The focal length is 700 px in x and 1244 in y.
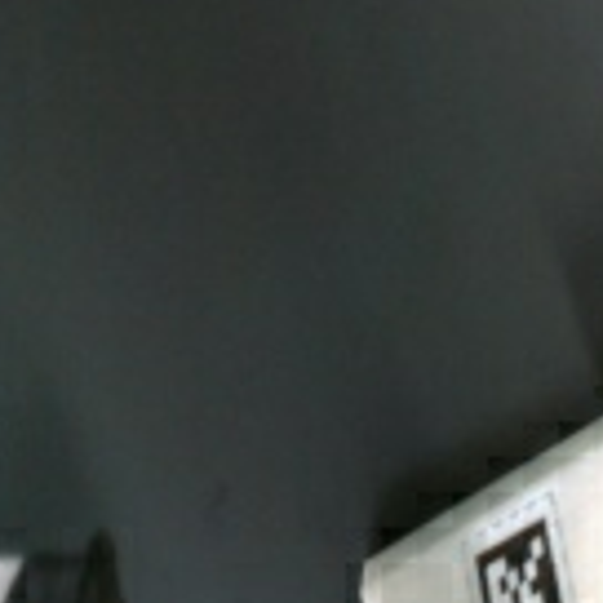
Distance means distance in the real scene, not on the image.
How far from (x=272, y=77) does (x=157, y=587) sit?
0.10m

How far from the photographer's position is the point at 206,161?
20.1 cm

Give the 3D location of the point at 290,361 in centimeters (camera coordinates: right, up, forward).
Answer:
(-0.3, -1.0, 20.5)

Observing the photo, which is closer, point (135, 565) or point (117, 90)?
point (117, 90)

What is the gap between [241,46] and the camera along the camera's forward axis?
19.4cm

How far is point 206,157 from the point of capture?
20.1 cm

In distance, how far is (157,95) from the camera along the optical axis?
201mm

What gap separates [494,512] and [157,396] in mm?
100

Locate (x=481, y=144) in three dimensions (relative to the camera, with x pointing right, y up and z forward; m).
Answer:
(0.048, 0.024, 0.184)

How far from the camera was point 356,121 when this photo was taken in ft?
0.62

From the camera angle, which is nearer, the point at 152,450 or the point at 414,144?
the point at 414,144

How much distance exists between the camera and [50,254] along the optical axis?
215mm

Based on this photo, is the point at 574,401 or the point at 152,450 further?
the point at 152,450

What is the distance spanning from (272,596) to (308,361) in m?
0.04

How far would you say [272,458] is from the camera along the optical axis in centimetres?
21.0

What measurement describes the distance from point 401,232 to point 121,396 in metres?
0.09

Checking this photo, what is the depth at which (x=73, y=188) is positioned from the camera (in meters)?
0.21

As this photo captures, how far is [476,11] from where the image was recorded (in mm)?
179

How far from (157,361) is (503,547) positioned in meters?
0.10

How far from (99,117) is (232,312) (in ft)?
0.16

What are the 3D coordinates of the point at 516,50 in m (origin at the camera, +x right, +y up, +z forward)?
(0.057, 0.037, 0.179)
